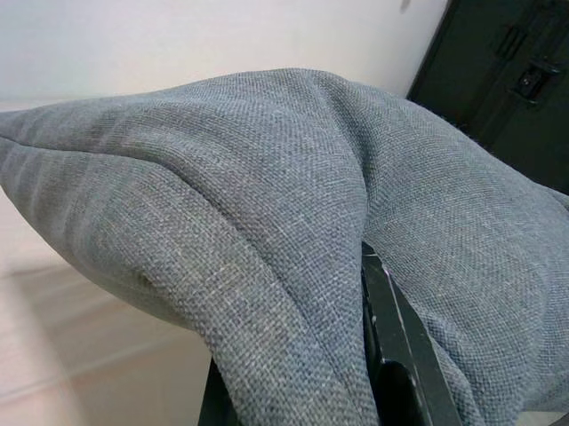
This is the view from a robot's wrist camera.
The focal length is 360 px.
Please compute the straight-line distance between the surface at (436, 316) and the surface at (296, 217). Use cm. 4.4
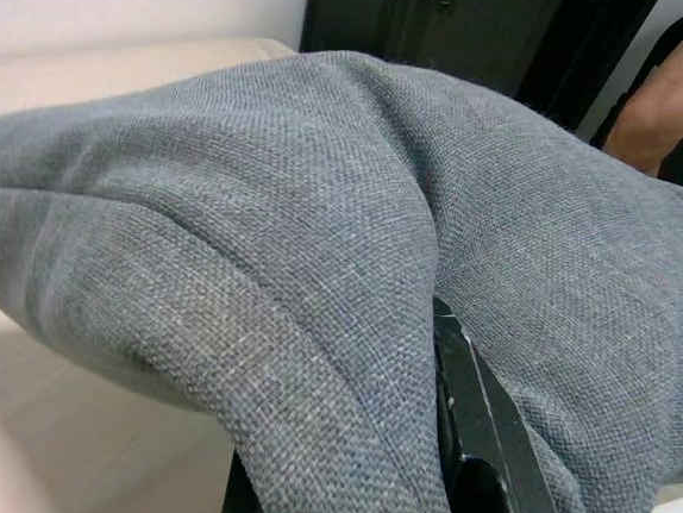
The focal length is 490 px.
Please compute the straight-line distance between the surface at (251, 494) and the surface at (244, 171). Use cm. 4.8
